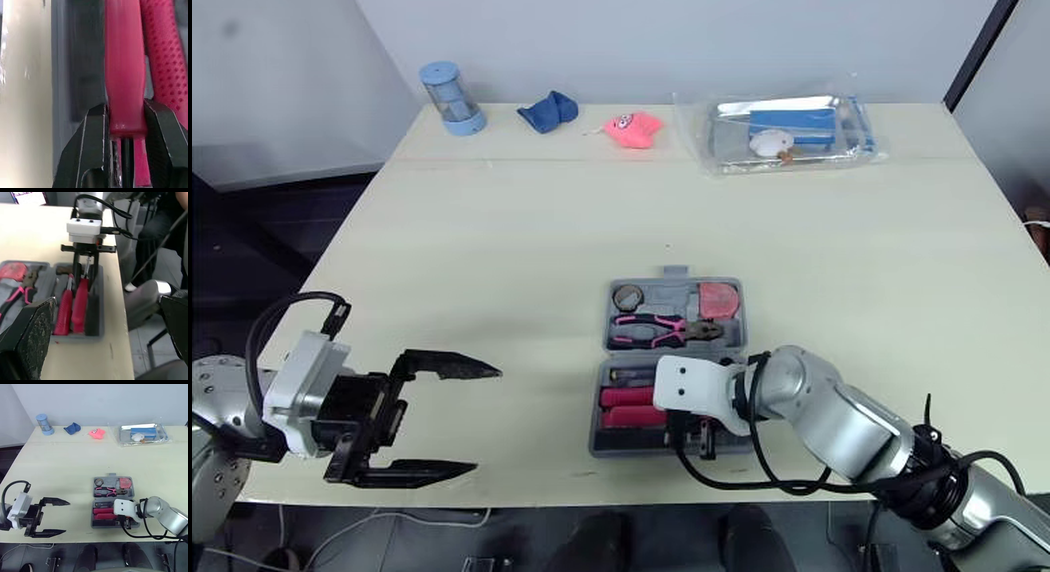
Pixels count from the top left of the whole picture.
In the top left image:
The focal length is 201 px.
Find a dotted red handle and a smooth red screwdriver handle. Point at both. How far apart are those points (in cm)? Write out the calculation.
Dotted red handle: at (165, 66), depth ≈ 11.8 cm
Smooth red screwdriver handle: at (124, 75), depth ≈ 9.1 cm
Difference across the image ≈ 2.8 cm
Depth difference = 11.8 − 9.1 = 2.7 cm
Total distance = √(difference across the image² + depth difference²) = √(2.8² + 2.7²) = 3.9 cm
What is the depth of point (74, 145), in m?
0.065
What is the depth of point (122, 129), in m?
0.082
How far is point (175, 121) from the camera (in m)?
0.071
